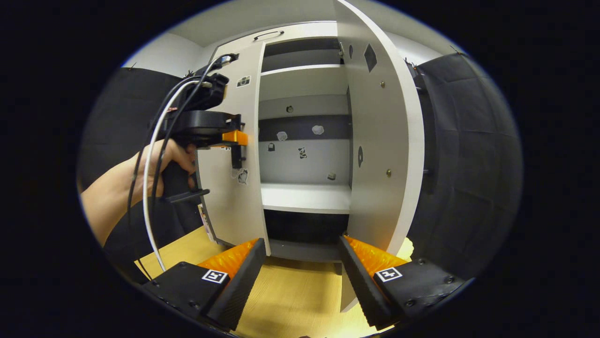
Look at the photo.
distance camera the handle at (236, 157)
The camera is separated from the handle at (236, 157) by 0.305 metres.
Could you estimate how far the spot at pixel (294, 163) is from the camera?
The camera is separated from the spot at pixel (294, 163) by 0.620 metres.
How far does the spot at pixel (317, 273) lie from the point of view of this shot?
The spot at pixel (317, 273) appears at a camera distance of 0.413 metres.
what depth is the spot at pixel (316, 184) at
The estimated depth of the spot at pixel (316, 184) from the camera is 0.594 metres.
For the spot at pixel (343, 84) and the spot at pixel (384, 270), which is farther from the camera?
Of the spot at pixel (343, 84) and the spot at pixel (384, 270), the one with the larger depth is the spot at pixel (343, 84).
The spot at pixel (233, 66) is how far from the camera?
From the lens, the spot at pixel (233, 66) is about 0.312 metres away.
